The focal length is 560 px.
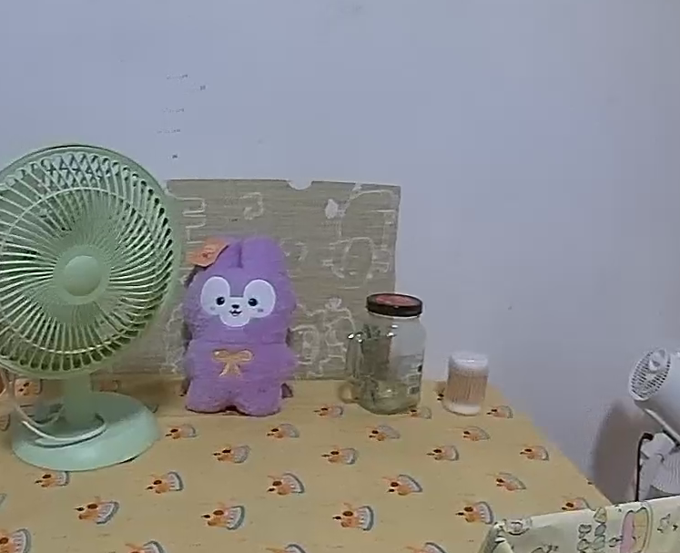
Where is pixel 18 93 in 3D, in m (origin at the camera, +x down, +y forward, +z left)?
(-0.264, 0.630, 0.402)

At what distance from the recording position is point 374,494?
0.50 metres

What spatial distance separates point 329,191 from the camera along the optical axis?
74.9 centimetres

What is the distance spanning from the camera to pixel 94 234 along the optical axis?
0.45 m

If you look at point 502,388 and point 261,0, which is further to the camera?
point 502,388

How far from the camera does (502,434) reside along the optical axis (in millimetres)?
653

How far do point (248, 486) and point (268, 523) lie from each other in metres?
0.06

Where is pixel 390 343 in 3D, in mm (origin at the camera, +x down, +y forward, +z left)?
(79, 679, -62)

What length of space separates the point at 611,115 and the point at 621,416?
1.704 ft

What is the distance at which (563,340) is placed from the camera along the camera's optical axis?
867 millimetres

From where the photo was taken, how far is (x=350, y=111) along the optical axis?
0.73 m

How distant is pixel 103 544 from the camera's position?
0.39 meters

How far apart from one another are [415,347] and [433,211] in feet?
0.67

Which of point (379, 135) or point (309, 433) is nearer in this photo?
point (309, 433)

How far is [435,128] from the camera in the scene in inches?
30.09

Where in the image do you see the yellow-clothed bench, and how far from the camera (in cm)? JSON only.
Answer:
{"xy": [214, 540], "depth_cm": 41.1}

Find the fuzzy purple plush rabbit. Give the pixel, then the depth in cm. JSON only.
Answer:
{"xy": [238, 328], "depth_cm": 65.0}

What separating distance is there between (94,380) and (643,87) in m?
0.99

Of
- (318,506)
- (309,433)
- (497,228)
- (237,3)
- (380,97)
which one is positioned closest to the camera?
(318,506)
